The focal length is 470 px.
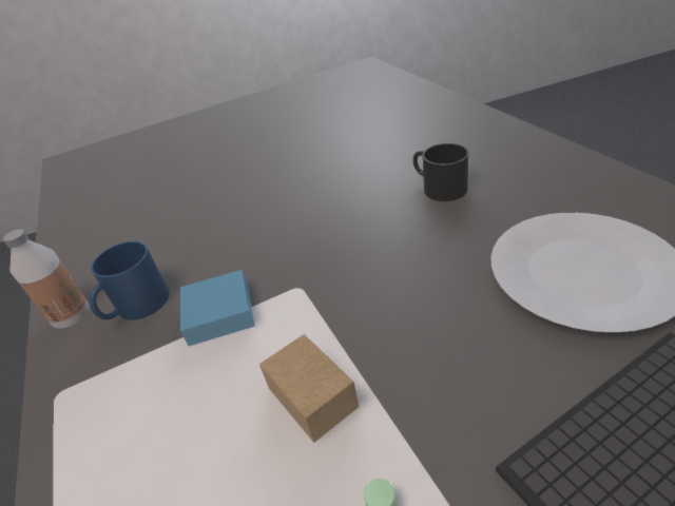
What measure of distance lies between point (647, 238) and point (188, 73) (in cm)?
253.2

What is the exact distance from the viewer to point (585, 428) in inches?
20.58

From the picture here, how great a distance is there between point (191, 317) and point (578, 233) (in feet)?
2.09

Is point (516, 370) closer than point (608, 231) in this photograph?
Yes

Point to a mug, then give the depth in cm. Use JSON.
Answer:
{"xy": [130, 286], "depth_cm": 75.3}

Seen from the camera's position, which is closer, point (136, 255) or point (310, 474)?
point (310, 474)

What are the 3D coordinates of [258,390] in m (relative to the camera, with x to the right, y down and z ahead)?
(-0.106, 0.187, 0.644)

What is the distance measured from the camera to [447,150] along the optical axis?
945mm

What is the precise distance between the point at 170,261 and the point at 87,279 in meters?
0.16

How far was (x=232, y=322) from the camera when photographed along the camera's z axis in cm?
72.0

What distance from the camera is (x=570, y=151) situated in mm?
1000

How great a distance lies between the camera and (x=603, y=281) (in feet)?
2.29

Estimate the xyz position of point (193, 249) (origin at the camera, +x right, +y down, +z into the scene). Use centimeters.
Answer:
(-28.2, -0.7, 92.9)

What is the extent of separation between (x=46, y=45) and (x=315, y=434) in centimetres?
264.2

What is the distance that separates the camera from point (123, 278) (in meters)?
0.74

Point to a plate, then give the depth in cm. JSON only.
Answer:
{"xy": [587, 271], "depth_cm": 71.9}

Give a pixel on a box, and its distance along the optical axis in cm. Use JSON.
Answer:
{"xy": [310, 387], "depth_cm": 57.0}

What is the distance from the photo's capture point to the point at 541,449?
50.9cm

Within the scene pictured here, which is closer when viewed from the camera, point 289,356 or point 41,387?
point 289,356

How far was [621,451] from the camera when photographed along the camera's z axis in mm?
498
